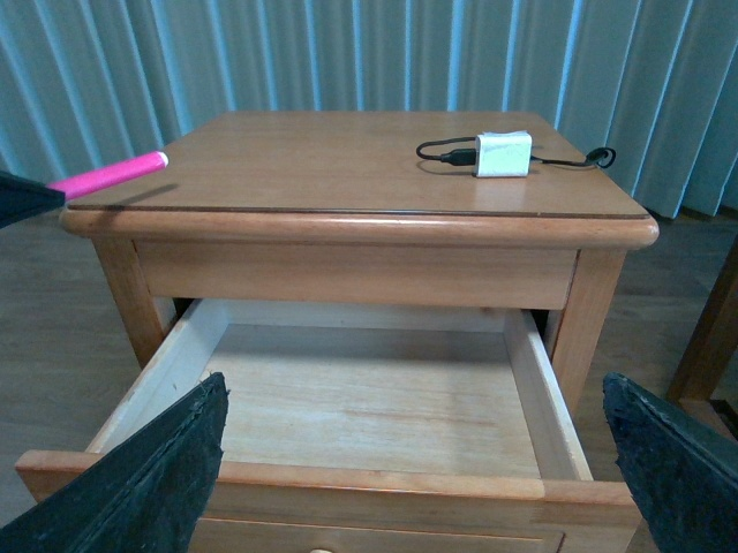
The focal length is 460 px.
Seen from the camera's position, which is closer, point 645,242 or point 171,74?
point 645,242

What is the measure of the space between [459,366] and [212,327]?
10.79 inches

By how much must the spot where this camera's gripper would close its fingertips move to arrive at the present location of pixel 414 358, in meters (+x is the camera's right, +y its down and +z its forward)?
(0.041, 0.061, 0.398)

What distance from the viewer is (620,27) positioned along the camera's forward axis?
4.010 feet

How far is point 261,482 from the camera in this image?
0.854 feet

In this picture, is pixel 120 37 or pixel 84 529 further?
pixel 120 37

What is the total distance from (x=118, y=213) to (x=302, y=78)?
1096 mm

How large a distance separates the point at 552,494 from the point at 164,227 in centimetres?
33.1

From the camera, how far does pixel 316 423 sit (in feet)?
1.41

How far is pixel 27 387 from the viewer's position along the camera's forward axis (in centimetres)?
90.4

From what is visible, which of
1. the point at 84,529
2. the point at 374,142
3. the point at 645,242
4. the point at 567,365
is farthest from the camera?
the point at 374,142

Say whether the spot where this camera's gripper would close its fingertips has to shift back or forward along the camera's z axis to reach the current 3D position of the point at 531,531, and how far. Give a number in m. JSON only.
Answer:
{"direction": "forward", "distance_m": 0.162}

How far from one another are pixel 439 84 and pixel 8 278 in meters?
1.32

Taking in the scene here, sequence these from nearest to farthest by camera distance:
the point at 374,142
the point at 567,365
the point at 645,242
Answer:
the point at 645,242
the point at 567,365
the point at 374,142

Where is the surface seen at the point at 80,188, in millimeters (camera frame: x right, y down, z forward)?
(-202, -65, 317)

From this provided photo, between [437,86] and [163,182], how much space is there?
1.06 metres

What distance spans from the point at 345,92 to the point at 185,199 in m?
1.07

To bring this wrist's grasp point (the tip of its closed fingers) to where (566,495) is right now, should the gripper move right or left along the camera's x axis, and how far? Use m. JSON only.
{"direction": "right", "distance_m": 0.099}

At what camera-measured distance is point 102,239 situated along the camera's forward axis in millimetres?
388

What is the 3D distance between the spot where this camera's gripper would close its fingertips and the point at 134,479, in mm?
54

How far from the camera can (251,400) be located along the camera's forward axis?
0.46 meters

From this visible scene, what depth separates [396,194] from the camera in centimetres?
38.9

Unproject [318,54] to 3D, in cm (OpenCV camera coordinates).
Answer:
(-14.3, -64.1, 128.6)

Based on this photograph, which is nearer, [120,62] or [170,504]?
[170,504]

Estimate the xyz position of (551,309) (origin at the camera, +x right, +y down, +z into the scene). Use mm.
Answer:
(157, 24, 395)

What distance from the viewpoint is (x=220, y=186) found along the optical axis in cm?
41.1

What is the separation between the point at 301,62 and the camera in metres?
1.30
